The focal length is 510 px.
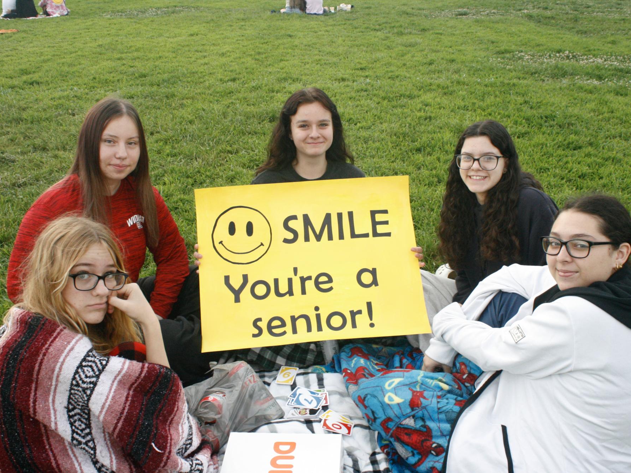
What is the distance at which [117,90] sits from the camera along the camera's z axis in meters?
9.04

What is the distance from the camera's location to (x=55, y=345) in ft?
6.18

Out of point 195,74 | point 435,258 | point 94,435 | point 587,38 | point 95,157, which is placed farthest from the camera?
point 587,38

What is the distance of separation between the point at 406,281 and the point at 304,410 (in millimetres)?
957

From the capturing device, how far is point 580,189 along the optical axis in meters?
5.61

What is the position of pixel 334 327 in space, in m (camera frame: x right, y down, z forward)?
(0.11, 0.52, 2.92)

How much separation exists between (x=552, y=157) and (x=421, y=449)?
16.4 ft

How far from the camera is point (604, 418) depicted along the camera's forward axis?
204cm

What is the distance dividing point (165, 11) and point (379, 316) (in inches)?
689

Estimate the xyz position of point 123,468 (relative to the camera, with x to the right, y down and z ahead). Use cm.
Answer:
(-76, 91, 201)

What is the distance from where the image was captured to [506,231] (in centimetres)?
321

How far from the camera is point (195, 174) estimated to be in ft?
19.9

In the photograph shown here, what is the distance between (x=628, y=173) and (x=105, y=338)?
5914 mm

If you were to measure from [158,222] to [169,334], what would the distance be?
0.78 m

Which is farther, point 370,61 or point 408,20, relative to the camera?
point 408,20

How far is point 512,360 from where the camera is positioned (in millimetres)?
2197

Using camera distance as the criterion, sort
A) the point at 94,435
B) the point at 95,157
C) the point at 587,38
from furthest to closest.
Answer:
the point at 587,38 → the point at 95,157 → the point at 94,435

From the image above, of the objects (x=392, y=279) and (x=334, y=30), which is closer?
(x=392, y=279)

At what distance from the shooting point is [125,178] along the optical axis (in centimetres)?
331

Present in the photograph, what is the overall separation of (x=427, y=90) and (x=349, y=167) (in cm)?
552

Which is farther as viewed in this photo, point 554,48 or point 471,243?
point 554,48

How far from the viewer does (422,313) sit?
299 centimetres

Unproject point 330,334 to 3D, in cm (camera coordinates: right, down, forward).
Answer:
(9, 56, 290)
